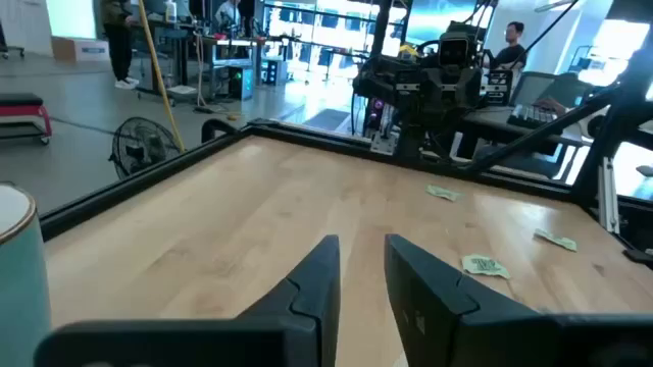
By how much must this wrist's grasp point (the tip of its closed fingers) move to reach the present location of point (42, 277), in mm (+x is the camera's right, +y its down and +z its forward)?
(-188, 37, 93)

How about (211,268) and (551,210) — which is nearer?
(211,268)

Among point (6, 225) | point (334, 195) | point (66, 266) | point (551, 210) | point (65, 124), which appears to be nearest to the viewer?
point (6, 225)

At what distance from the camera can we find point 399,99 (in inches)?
23.69

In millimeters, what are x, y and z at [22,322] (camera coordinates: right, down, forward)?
(-180, 79, 192)

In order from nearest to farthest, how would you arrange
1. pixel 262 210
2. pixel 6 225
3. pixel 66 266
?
pixel 6 225, pixel 66 266, pixel 262 210

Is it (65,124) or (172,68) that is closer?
(65,124)

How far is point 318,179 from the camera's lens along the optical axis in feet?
1.977

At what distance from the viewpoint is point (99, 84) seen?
180.12 inches

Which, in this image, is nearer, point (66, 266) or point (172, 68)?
point (66, 266)

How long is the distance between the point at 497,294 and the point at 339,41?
14.875 feet

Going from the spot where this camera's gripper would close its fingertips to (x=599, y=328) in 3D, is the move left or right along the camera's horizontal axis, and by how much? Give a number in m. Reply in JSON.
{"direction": "right", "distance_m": 0.019}

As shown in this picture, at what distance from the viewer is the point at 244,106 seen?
3776 mm

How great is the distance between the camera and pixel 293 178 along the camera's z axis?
59.0 centimetres

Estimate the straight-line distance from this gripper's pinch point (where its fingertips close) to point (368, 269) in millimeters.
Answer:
282

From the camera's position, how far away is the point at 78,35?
16.384ft

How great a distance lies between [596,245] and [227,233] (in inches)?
22.29

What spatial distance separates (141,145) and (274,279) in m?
1.665

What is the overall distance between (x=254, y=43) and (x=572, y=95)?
3.549 m

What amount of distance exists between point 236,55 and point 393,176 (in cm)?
416.5

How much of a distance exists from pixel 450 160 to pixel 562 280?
0.382 metres

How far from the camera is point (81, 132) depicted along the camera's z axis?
10.165 feet

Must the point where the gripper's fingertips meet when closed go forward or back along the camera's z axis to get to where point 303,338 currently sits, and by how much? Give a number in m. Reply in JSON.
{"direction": "back", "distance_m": 0.067}

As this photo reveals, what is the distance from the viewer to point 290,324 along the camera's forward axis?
36 mm

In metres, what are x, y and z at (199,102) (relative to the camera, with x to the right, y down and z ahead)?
(-1.564, -1.025, 3.965)

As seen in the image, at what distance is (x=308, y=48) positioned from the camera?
4.328 metres

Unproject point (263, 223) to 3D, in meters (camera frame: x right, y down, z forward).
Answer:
(-0.087, 0.048, 0.438)
